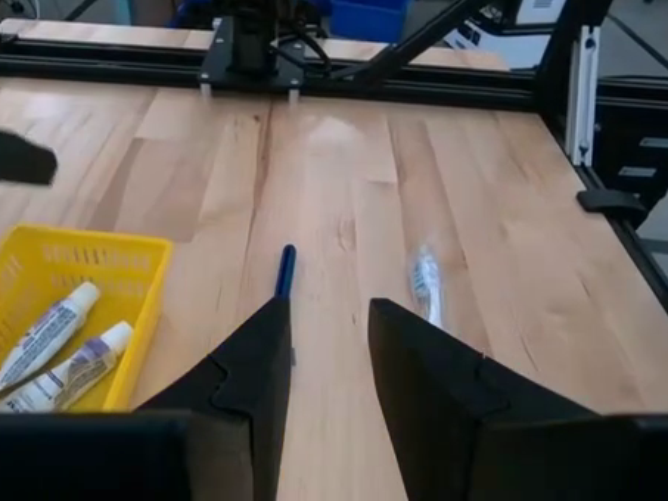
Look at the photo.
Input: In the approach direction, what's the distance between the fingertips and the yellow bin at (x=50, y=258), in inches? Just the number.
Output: 8.3
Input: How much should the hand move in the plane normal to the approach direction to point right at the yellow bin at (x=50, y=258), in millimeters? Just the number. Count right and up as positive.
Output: -177, -70
